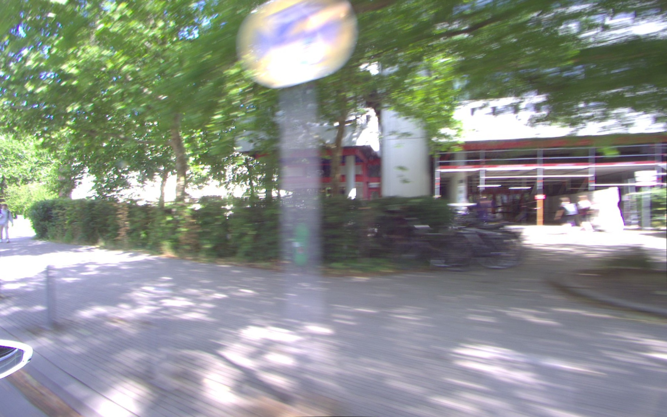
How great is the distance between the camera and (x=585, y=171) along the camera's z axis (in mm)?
20904

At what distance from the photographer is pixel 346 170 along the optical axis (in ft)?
76.1

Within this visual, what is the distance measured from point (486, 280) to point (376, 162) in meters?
21.1

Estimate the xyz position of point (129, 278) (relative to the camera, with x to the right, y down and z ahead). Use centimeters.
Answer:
(-438, 130, 731)

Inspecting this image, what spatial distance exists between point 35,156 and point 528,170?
232ft

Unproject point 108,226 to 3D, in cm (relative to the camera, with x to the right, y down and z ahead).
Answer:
(-1092, 56, 1653)

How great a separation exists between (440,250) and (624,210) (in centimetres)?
2434

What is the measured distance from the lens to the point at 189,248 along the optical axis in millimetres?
10381

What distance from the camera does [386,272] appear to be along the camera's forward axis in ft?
24.8

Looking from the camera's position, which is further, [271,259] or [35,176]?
[35,176]

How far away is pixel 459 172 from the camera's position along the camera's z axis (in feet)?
70.2

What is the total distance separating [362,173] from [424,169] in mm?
4644

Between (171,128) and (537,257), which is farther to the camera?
(537,257)

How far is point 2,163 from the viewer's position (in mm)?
53132

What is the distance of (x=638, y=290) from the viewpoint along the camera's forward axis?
5.08 metres

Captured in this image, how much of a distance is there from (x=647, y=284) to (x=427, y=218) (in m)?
3.99

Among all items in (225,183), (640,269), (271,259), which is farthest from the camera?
(225,183)

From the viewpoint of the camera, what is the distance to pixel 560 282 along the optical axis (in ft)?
19.5

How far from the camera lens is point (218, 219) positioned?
1012 centimetres

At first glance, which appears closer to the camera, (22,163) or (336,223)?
(336,223)

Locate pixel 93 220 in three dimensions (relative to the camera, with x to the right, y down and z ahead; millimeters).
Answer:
(-11874, 274, 16843)

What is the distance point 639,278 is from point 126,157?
84.8ft

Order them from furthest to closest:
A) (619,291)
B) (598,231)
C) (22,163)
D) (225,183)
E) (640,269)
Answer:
(22,163) → (225,183) → (598,231) → (640,269) → (619,291)
